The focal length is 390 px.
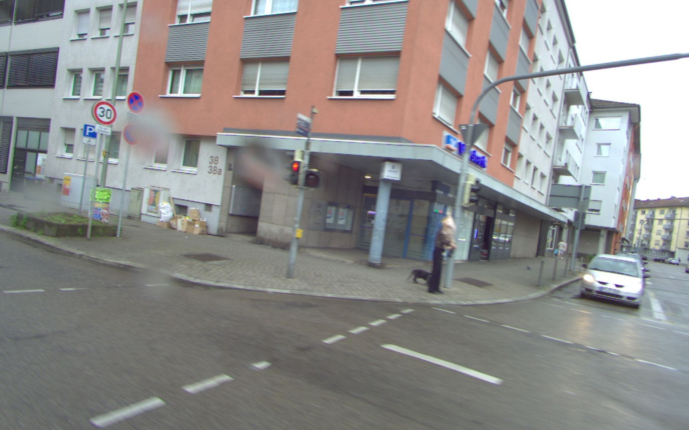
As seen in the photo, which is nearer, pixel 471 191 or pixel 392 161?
pixel 471 191

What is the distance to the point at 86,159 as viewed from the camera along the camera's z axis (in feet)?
61.3

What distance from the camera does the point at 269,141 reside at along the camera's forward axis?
1290 centimetres

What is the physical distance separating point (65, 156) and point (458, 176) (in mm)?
19027

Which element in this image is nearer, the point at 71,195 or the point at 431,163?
the point at 431,163

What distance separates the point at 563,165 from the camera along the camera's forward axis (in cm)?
3316

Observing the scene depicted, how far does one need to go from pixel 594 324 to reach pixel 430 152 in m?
5.65

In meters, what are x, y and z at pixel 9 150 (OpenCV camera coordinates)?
(-18.27, -3.40, 21.52)

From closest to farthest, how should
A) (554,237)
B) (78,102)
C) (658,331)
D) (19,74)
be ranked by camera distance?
(658,331)
(78,102)
(19,74)
(554,237)

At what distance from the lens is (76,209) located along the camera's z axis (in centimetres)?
1752

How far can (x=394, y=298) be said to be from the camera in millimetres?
9045

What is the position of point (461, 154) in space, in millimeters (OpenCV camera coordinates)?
(3671, -1833, 12192)

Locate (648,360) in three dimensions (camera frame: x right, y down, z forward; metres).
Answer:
(5.21, 2.41, 6.55)

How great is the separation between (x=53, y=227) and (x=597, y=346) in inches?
500

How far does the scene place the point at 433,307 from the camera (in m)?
8.85

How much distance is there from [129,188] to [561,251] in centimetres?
3349

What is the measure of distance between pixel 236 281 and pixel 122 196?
37.2 ft

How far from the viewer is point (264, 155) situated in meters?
14.4

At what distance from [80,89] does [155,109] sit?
18.9 ft

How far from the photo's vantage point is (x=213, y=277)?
876cm

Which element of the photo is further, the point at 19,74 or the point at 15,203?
the point at 19,74

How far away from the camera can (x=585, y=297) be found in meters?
12.7

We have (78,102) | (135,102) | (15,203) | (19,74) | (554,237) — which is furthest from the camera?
(554,237)
